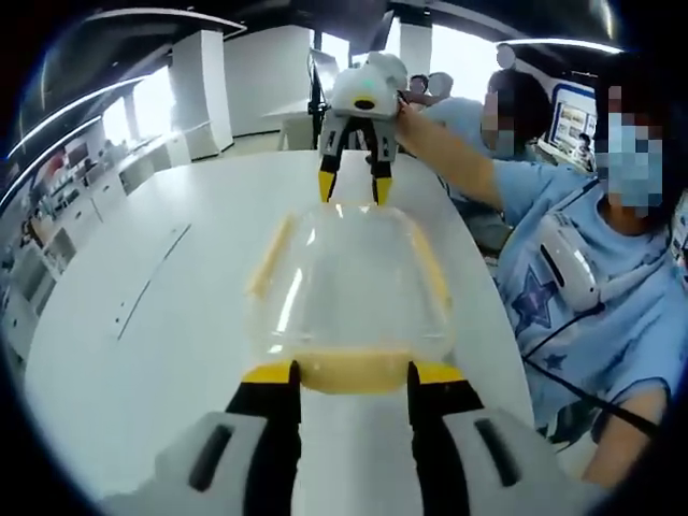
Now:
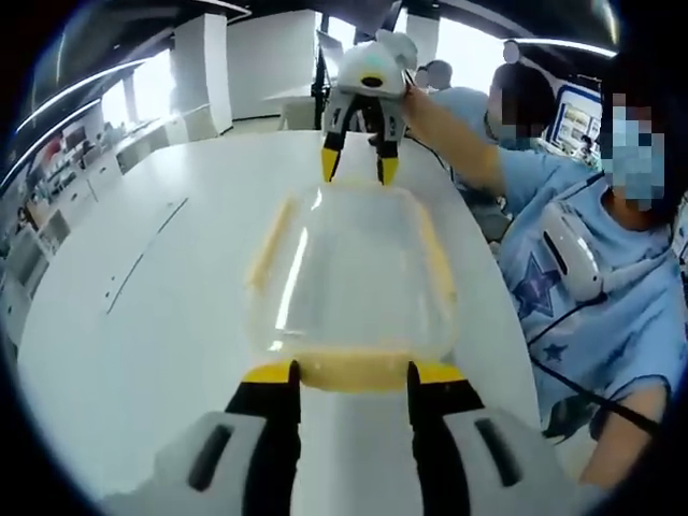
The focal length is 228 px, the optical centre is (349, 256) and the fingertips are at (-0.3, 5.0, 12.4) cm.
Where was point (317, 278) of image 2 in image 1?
[318, 291]
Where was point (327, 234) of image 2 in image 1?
[326, 252]
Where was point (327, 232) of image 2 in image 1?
[326, 250]
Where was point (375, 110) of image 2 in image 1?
[369, 131]
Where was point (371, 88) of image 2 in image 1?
[363, 111]
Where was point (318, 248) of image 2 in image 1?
[318, 265]
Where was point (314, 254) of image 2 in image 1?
[314, 270]
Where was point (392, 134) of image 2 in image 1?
[386, 155]
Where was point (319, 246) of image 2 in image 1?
[319, 263]
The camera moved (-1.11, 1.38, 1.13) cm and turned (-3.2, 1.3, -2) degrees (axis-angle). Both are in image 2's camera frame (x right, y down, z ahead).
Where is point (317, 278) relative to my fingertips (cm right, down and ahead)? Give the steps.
Same point in image 1: (318, 291)
Lens distortion: small
Corrected for the turn = (318, 291) rotated by (3.2, -1.3, 2) degrees = (312, 277)
Shift in x = 312 - 317 = -5 px, too small to triangulate
Depth: about 24.2 cm
Right of the camera = (x - centre x) * depth / focal length = (317 - 349) * 24.2 / 228 = -3.4 cm
Down from the camera = (y - centre y) * depth / focal length = (278 - 256) * 24.2 / 228 = 2.3 cm
From the fingertips = (right, down, depth) - fingertips = (-3.4, 2.3, 24.2) - (-0.3, 5.0, 12.4) = (-3.1, -2.7, 11.8) cm
Is that point where the fingertips would close? no
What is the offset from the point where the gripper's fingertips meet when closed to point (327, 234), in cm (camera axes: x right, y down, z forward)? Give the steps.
Same point in image 1: (326, 252)
Lens distortion: small
Corrected for the turn = (326, 252) rotated by (3.2, -1.3, 2) degrees = (321, 238)
Shift in x = 321 - 327 = -6 px, too small to triangulate
Depth: about 28.6 cm
Right of the camera = (x - centre x) * depth / focal length = (327 - 349) * 28.6 / 228 = -2.8 cm
Down from the camera = (y - centre y) * depth / focal length = (234 - 256) * 28.6 / 228 = -2.8 cm
From the fingertips = (right, down, depth) - fingertips = (-2.8, -2.8, 28.6) - (-0.3, 5.0, 12.4) = (-2.5, -7.8, 16.2) cm
Is that point where the fingertips would close? no
